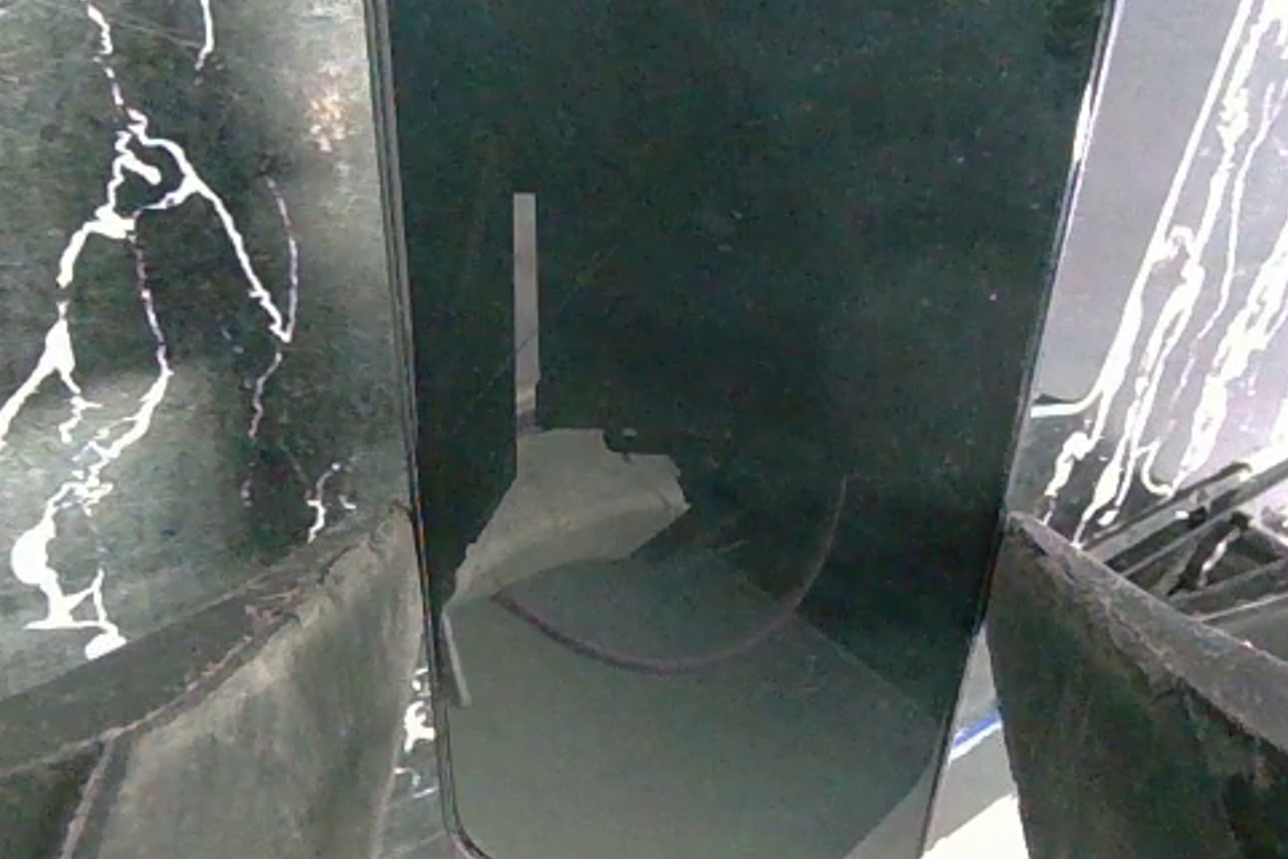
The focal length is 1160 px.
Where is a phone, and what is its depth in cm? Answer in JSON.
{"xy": [737, 17], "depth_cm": 10.8}
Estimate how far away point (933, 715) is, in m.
0.15
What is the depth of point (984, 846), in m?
0.51
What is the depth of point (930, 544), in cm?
13.9
